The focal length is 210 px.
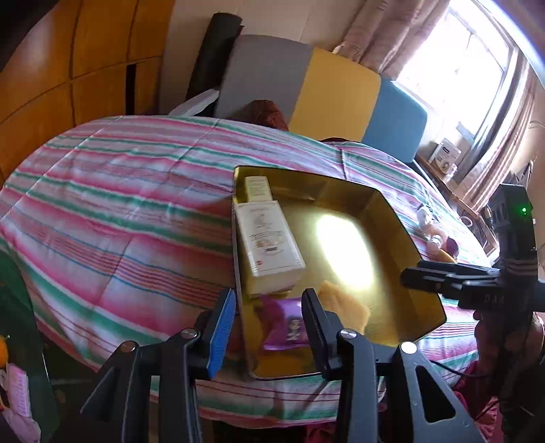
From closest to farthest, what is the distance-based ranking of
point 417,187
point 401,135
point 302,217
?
point 302,217
point 417,187
point 401,135

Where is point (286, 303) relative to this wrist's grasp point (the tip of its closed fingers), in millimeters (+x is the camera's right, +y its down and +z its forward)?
(18, 27, 63)

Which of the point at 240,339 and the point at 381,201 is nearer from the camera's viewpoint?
the point at 240,339

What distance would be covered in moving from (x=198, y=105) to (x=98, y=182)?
0.55 meters

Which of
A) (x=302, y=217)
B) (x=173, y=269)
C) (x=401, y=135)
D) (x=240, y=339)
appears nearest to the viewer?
(x=240, y=339)

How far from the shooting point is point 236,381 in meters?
0.16

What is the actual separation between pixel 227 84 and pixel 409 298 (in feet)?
3.56

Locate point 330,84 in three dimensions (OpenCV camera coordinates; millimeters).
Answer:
(300, -738, 775)

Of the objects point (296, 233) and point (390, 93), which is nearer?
point (296, 233)

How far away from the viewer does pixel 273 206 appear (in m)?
0.24

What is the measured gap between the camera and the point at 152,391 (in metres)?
0.14

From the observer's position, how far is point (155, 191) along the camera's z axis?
0.962 ft

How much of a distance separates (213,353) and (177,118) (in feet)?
1.96

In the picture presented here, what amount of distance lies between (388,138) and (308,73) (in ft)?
1.76

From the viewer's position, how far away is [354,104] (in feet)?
2.69

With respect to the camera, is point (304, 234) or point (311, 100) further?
point (311, 100)

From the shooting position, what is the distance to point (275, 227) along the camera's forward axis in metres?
0.23

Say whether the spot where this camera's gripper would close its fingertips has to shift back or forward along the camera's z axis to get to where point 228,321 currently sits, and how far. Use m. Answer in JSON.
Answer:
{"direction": "back", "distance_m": 0.033}

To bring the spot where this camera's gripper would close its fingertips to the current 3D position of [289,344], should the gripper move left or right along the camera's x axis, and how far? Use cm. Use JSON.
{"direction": "right", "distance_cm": 2.0}

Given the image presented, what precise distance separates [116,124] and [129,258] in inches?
18.90

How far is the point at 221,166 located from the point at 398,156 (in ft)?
3.49

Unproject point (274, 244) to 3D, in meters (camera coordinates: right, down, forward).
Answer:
(0.006, 0.006, 0.210)

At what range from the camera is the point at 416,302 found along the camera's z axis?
258 mm

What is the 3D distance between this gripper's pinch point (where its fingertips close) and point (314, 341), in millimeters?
54

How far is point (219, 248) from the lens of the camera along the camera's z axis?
0.848 feet

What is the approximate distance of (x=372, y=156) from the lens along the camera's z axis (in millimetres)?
560

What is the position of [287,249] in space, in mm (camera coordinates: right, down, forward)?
(19, 12, 207)
